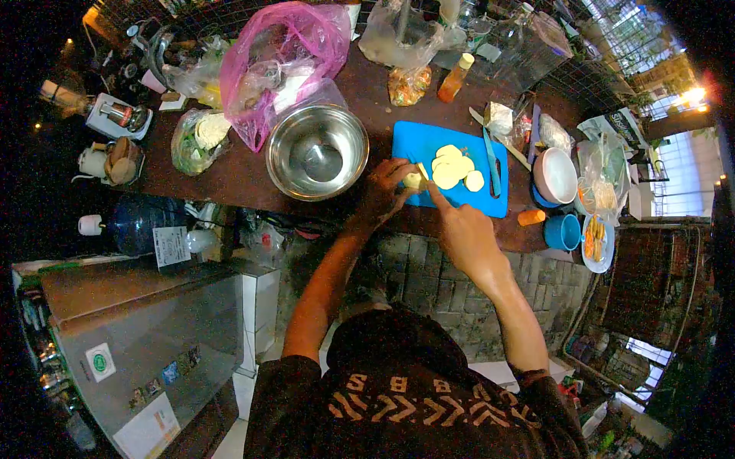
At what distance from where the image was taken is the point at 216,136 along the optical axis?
44.3cm

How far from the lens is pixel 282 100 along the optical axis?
0.46 m

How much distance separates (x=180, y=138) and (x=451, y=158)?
65.4 centimetres

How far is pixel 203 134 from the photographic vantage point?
1.380ft

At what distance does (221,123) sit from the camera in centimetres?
44.2

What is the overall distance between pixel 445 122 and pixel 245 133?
0.46m

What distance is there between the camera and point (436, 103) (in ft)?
1.64

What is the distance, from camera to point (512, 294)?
28.9 centimetres

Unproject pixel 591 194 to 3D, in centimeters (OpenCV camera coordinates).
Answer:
(70.4, -13.4, 49.3)

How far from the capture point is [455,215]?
32.7cm

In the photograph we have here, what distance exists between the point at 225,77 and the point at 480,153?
62.1cm

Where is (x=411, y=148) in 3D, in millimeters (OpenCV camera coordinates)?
(91, -197, 493)

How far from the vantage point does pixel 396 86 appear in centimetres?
46.2

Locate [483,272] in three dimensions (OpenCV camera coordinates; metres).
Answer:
(0.157, 0.049, 0.300)

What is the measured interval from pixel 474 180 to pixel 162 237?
1.08 m

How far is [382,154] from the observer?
0.50 m
